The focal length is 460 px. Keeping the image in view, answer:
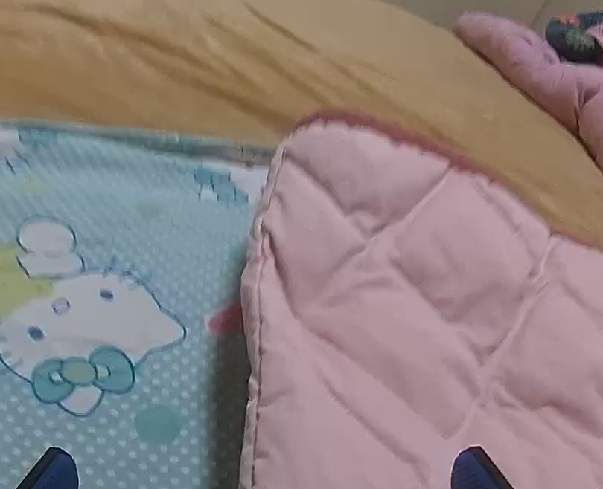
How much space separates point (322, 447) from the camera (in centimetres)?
13.1

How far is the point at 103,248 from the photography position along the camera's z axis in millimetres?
235

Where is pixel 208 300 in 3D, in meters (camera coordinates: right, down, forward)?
(-0.049, 0.029, 0.240)

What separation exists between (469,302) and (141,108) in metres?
0.29

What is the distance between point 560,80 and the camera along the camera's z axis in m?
1.13

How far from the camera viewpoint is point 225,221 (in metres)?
0.29

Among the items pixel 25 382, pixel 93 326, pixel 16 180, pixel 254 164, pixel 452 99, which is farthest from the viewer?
pixel 452 99

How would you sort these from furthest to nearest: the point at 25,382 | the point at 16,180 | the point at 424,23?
1. the point at 424,23
2. the point at 16,180
3. the point at 25,382

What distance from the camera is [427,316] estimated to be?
0.18m

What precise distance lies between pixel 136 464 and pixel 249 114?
1.032 feet

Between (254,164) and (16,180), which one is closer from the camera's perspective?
(16,180)

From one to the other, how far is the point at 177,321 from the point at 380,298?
0.339 feet

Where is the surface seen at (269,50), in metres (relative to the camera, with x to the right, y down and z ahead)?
(-0.037, -0.253, 0.555)

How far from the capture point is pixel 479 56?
133.6 cm

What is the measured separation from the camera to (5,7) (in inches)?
17.61

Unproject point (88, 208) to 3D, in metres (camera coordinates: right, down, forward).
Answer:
(-0.123, -0.025, 0.249)

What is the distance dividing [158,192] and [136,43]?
273mm

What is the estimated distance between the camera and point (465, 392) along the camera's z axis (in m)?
0.17

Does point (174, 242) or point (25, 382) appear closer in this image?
point (25, 382)

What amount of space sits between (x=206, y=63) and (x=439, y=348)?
0.40 meters

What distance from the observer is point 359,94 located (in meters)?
0.55

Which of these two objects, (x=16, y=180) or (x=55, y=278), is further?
(x=16, y=180)

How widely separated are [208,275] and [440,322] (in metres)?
0.13
